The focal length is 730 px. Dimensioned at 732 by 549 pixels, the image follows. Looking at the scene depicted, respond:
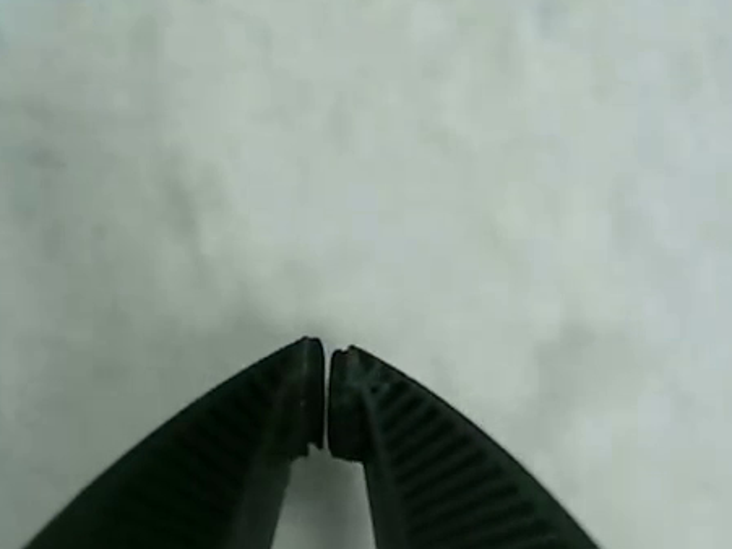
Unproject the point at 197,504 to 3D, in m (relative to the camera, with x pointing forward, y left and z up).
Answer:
(0.096, 0.022, -0.030)

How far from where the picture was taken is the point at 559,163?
0.137 metres

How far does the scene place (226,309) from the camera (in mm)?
147

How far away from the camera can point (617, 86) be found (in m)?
0.135

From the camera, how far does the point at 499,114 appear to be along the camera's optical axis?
14.0 centimetres

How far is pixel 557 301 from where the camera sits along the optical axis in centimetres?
13.6

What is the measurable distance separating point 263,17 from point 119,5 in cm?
3.2

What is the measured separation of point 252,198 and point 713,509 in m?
0.102

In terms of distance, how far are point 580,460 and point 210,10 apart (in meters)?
0.115

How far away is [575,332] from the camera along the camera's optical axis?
13.5cm

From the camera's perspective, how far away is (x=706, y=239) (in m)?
0.132

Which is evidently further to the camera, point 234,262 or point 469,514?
point 234,262

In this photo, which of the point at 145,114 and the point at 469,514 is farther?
the point at 145,114

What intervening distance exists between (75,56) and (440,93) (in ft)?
0.258

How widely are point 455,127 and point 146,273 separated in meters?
0.069

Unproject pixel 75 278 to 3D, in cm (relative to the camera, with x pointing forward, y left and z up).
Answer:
(15.3, 6.1, -0.1)

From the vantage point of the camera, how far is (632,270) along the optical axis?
0.438ft

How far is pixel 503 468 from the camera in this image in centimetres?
10.3

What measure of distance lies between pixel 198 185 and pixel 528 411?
0.079 meters

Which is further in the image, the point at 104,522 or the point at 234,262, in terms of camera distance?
the point at 234,262

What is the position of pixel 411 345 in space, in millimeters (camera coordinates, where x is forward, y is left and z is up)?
(140, -9, -14)
